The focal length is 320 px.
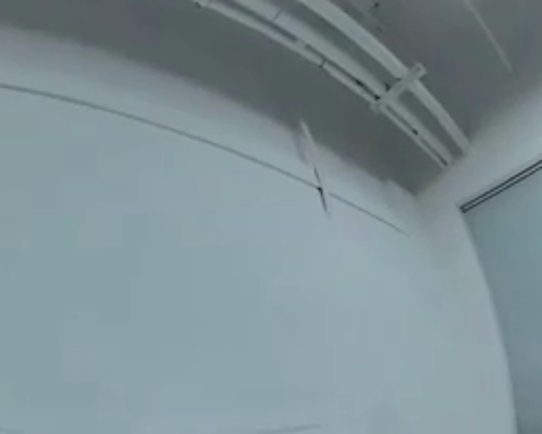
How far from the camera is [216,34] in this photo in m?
2.073

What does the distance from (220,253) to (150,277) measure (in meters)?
0.275

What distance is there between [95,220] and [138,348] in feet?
1.272

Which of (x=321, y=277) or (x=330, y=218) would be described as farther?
(x=330, y=218)

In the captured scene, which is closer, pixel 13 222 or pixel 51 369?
pixel 51 369

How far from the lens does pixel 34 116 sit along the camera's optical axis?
859mm

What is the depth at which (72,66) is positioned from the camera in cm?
111.2

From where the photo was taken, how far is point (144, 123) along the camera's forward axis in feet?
3.779

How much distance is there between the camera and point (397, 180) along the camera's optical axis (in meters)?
2.624

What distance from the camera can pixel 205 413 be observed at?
0.723 m

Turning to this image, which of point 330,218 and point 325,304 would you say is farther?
point 330,218

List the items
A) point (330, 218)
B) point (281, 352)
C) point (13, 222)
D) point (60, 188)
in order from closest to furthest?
point (13, 222) → point (60, 188) → point (281, 352) → point (330, 218)

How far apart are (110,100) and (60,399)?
3.451ft

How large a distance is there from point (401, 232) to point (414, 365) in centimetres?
86.4

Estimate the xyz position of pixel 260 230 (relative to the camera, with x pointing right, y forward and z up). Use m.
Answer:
(-0.038, 1.240, -0.050)

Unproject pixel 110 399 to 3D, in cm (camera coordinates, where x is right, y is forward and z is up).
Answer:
(-34.3, 58.3, -41.4)

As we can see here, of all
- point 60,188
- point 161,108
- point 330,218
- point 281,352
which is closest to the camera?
point 60,188

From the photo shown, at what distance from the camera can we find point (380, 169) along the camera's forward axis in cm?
248.5

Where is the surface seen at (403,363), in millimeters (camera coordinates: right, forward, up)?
(658, 1466, -629)

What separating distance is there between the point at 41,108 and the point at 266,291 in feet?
3.232

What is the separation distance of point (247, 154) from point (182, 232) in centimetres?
57.3

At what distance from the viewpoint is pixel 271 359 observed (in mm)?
961

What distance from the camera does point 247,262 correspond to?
3.647 feet
